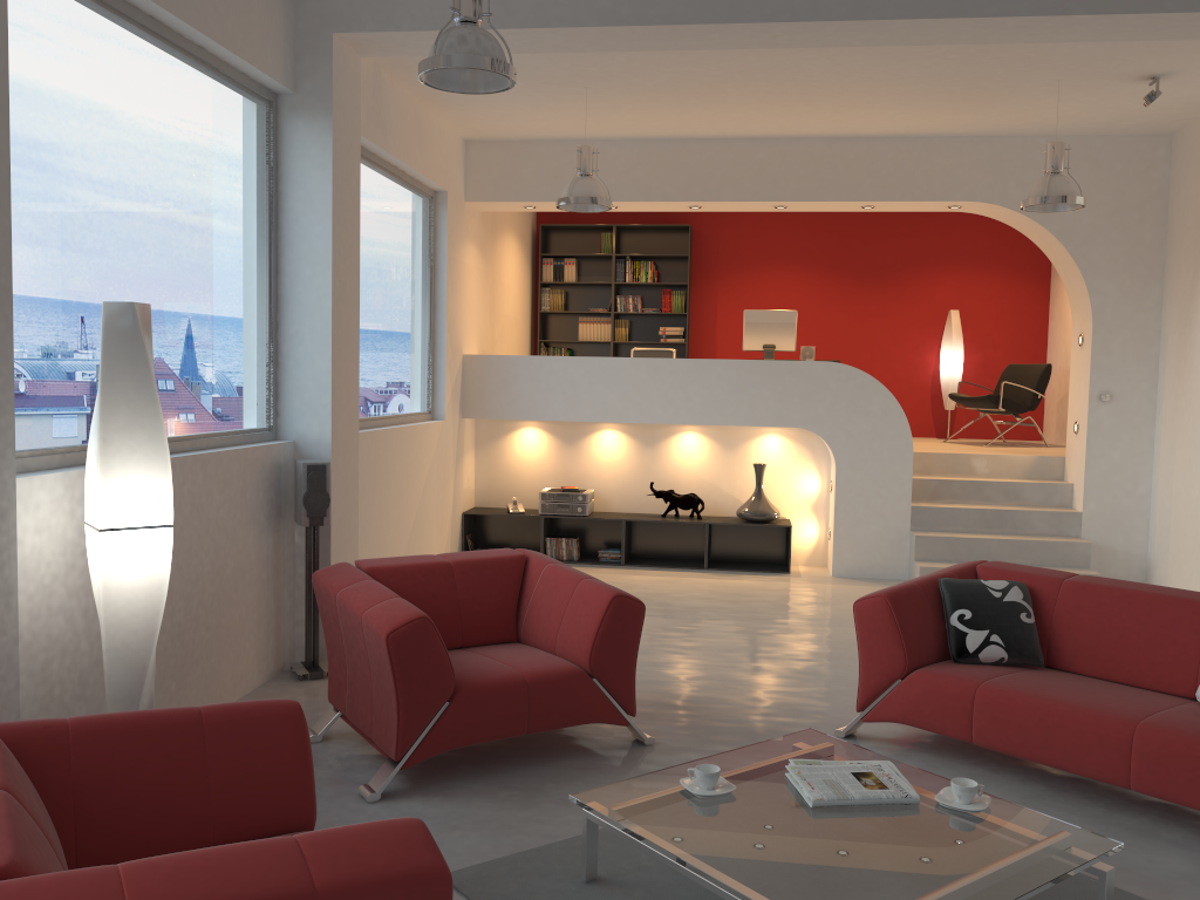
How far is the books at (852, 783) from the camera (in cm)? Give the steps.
Edges: (791, 783), (909, 783)
Real size ≈ 37.3 cm
Apparent size = 909 − 791 = 118 px
Focal length ≈ 1040 px
Distance = focal length × real size / apparent size = 1040 × 37.3 / 118 = 328.7 cm
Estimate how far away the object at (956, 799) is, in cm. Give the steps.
Edges: (935, 795), (990, 802)
Real size ≈ 17.1 cm
Apparent size = √((990 − 935)² + (802 − 795)²) = 55 px
Distance = focal length × real size / apparent size = 1040 × 17.1 / 55 = 323.3 cm
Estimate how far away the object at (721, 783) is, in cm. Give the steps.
Edges: (681, 786), (733, 784)
Real size ≈ 16.3 cm
Apparent size = √((733 − 681)² + (786 − 784)²) = 52 px
Distance = focal length × real size / apparent size = 1040 × 16.3 / 52 = 326.0 cm
